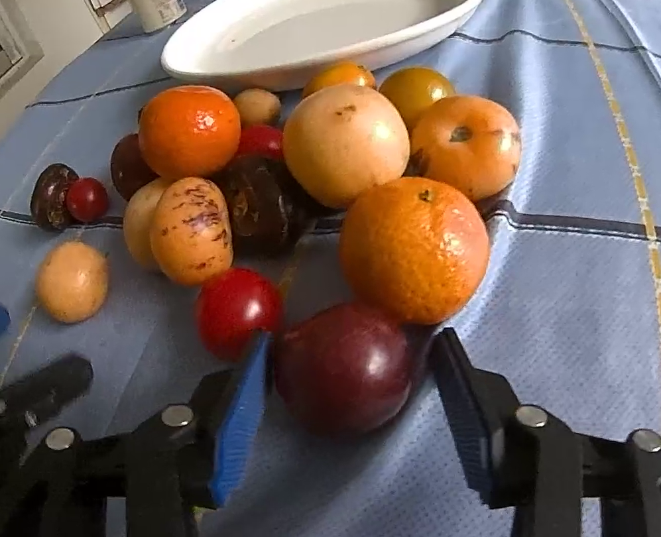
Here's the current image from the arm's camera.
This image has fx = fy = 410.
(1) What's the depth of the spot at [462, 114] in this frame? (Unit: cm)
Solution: 14.0 cm
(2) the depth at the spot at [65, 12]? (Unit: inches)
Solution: 40.0 in
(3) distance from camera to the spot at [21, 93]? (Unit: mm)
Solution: 967 mm
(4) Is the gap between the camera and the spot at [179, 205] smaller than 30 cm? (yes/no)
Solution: Yes
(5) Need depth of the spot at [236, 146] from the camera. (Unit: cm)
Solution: 16.4 cm
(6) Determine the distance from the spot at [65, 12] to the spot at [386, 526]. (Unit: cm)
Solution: 166.1 cm
